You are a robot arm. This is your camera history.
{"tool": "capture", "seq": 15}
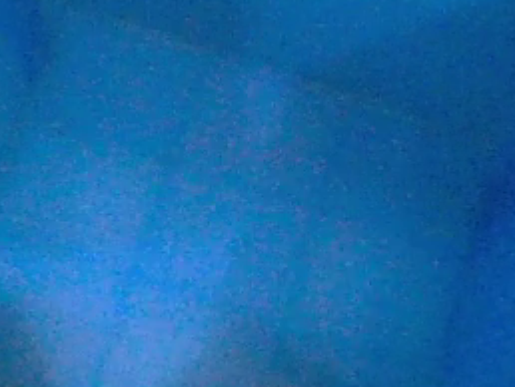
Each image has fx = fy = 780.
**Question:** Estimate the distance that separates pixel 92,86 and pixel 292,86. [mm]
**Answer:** 54

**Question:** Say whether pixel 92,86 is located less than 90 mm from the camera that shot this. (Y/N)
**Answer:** N

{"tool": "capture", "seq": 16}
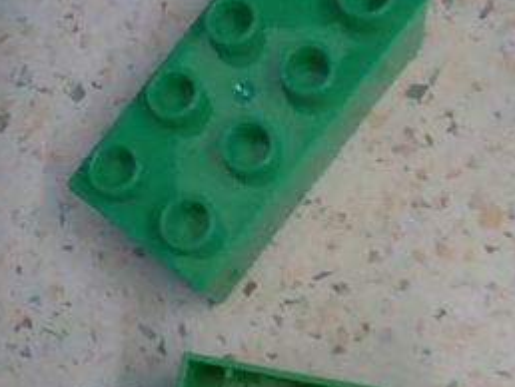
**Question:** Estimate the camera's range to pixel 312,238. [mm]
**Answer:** 146

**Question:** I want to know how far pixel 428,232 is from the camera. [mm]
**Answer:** 143

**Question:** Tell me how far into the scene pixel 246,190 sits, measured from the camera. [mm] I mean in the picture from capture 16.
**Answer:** 130

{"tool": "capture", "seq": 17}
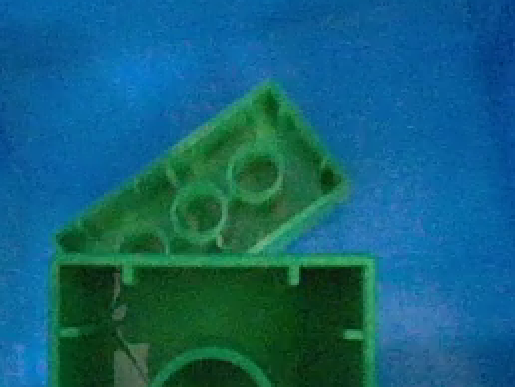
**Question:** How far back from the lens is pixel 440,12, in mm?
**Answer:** 195

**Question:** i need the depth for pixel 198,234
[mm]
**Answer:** 177

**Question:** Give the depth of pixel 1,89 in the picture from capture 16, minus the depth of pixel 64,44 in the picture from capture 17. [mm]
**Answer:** -33

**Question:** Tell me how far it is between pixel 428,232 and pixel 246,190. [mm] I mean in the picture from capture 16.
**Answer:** 36

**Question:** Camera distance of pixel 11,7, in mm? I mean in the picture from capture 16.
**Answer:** 167

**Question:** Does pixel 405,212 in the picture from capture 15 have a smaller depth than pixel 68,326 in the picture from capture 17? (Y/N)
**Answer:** N

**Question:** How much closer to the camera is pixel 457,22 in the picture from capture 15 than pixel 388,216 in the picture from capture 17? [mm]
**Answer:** 28

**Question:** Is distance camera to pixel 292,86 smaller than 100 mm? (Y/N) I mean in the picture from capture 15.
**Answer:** N

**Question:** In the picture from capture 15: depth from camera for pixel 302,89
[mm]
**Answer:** 211

